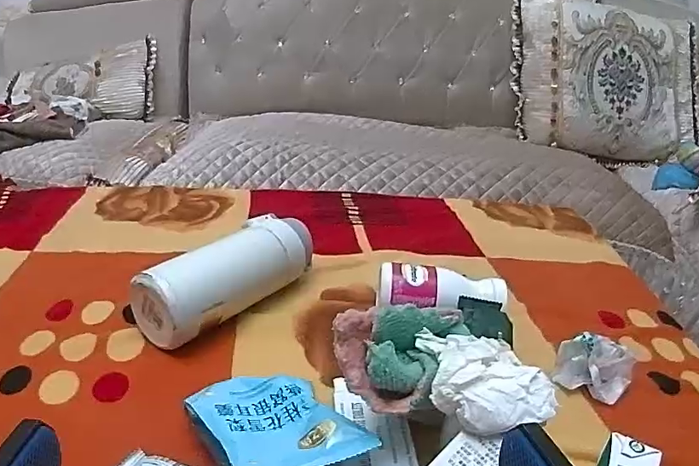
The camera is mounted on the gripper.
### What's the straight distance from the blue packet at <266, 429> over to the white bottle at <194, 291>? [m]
I get 0.136 m.

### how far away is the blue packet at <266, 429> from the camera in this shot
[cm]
The depth is 29.0 cm.

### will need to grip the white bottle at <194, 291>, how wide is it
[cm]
5.9 cm

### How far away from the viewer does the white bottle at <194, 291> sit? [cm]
I'd say 38.7 cm.

